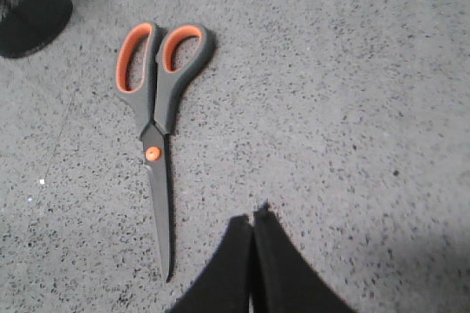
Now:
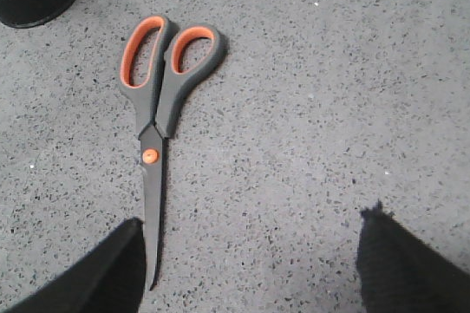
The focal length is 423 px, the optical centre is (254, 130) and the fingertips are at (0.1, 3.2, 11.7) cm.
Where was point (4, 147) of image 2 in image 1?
[15, 168]
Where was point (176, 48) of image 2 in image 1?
[166, 49]
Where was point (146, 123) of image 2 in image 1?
[146, 123]
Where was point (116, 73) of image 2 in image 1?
[113, 82]
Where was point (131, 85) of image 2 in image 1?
[127, 90]
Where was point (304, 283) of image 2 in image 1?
[318, 254]
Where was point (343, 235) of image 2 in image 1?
[351, 201]
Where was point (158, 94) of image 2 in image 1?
[154, 94]
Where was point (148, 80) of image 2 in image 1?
[143, 82]
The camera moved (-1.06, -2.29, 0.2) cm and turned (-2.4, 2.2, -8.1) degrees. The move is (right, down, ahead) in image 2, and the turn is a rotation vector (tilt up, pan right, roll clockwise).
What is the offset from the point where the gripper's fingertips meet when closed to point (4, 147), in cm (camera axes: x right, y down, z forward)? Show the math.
Same point in image 1: (15, 168)
Lens distortion: small
Without the rotation = (15, 168) rotated by (2.4, -2.2, 8.1) degrees = (-8, 115)
Shift in y = 115 − 147 = -32 px
Pixels from centre = 115 − 130 = -15 px
Depth = (focal length × move down − pixels from centre × move ahead) ÷ shift = (423 × (-2.29) − (-15) × 0.2) ÷ (-32) = (-968.67 − (-3)) ÷ (-32) = -965.67 ÷ (-32) = 30.2 cm
Right of the camera ≈ -17.6 cm
Down from the camera ≈ 1.2 cm
Offset = (right, down, depth) − fingertips = (-17.6, 1.2, 30.2) − (0.1, 3.2, 11.7) = (-17.7, -2.0, 18.5) cm
Is that point where the fingertips would close? no
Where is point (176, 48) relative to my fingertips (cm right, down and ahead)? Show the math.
Same point in image 1: (166, 49)
Lens distortion: small
Without the rotation = (166, 49) rotated by (2.4, -2.2, 8.1) degrees = (162, 17)
Shift in y = 17 − 48 = -31 px
Pixels from centre = 17 − 130 = -113 px
Depth = (focal length × move down − pixels from centre × move ahead) ÷ shift = (423 × (-2.29) − (-113) × 0.2) ÷ (-31) = (-968.67 − (-22.6)) ÷ (-31) = -946.07 ÷ (-31) = 30.5 cm
Right of the camera = (x − centre x) × depth ÷ focal length = (176 − 254) × 30.5 ÷ 423 = -5.6 cm
Down from the camera = (y − centre y) × depth ÷ focal length = (48 − 130) × 30.5 ÷ 423 = -5.9 cm
Offset = (right, down, depth) − fingertips = (-5.6, -5.9, 30.5) − (0.1, 3.2, 11.7) = (-5.7, -9.1, 18.8) cm
Is that point where the fingertips would close? no
